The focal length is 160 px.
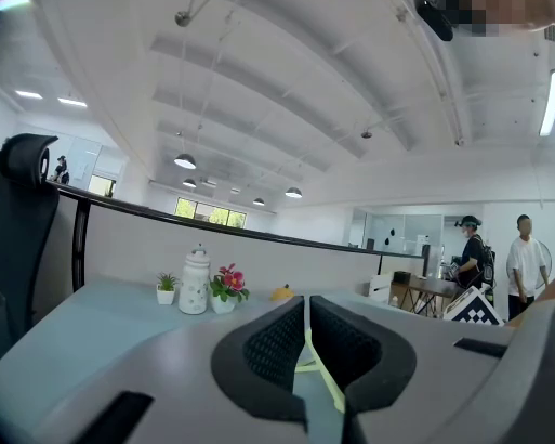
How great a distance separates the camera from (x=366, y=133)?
2145 mm

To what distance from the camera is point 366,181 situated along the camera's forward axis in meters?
3.92

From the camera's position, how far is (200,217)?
200.37 inches

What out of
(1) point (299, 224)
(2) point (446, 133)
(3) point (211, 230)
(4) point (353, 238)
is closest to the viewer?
(3) point (211, 230)

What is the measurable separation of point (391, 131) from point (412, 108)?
24.09 inches

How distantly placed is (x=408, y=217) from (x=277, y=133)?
4.58m

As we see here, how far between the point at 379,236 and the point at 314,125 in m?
3.96

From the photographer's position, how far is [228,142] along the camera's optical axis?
15.138 ft

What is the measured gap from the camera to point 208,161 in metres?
5.48

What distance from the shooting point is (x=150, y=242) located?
505 millimetres

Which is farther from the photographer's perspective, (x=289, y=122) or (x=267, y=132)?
(x=267, y=132)

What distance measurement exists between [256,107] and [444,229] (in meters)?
5.88

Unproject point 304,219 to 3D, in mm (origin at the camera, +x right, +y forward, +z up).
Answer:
(955, 5741, 96)

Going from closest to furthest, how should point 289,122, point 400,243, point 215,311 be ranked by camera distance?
point 215,311, point 289,122, point 400,243

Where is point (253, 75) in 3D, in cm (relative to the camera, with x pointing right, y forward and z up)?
(-52.3, 237.5, 264.6)

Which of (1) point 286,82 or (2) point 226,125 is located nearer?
(1) point 286,82

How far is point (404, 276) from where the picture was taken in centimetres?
132.2

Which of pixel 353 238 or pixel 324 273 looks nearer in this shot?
pixel 324 273

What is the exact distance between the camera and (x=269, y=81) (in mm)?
2473

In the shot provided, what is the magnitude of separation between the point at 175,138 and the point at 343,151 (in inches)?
192.72

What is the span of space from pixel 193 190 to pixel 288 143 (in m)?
3.58

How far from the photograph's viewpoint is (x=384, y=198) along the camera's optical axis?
132.26 inches

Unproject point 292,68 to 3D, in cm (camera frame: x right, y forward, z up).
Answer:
(16.0, 207.6, 251.9)
